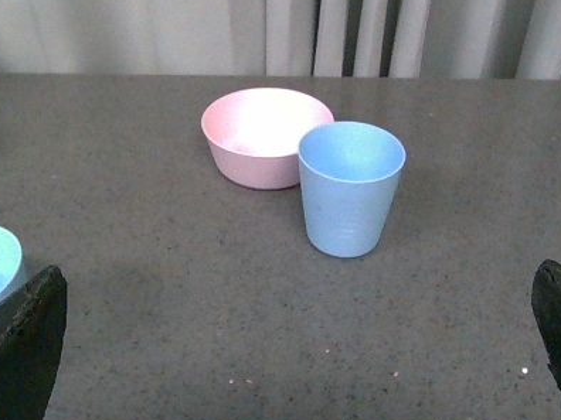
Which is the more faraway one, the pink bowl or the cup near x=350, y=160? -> pink bowl
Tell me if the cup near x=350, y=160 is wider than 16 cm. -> No
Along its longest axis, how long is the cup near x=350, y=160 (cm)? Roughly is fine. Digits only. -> 10
